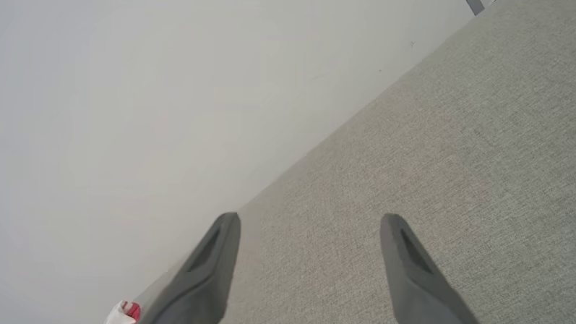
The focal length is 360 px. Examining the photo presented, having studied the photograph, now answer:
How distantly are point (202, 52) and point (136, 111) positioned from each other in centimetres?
16.2

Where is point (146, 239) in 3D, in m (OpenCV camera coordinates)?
(-0.302, 0.167, 0.778)

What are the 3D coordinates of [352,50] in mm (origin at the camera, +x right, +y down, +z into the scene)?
(107, -185, 588)

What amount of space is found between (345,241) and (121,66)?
50.3cm

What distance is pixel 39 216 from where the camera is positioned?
0.739 metres

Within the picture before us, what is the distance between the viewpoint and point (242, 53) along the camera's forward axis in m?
0.593

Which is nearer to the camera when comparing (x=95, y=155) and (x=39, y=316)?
(x=95, y=155)

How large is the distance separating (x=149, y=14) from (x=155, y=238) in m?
0.453

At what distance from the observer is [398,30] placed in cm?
56.9

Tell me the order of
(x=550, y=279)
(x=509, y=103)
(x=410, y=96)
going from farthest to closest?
1. (x=410, y=96)
2. (x=509, y=103)
3. (x=550, y=279)

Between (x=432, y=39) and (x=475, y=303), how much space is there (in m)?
0.505

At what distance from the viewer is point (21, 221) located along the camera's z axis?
0.744m

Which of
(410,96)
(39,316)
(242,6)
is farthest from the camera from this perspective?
(39,316)

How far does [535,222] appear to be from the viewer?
0.176m

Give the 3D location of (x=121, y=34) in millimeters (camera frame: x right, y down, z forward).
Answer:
(-262, -201, 571)

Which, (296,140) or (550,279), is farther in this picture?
(296,140)

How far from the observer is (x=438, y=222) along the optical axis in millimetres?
219

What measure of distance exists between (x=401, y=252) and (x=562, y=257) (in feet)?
0.412

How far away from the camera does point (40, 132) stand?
64.7 centimetres

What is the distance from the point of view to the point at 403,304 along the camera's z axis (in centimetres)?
8.0

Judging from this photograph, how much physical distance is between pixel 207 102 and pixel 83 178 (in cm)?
29.3

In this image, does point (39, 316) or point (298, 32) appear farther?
point (39, 316)

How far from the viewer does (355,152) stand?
1.163 ft
